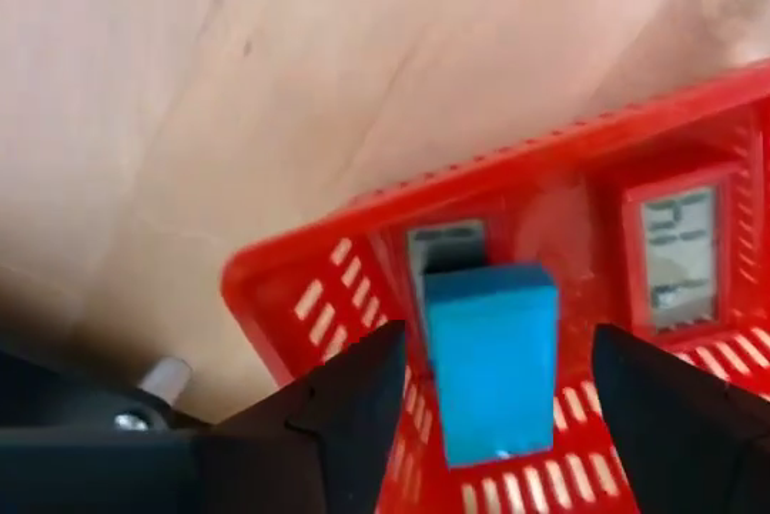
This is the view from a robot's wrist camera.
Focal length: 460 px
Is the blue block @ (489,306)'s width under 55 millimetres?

yes

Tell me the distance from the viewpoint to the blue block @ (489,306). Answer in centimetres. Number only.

12.4

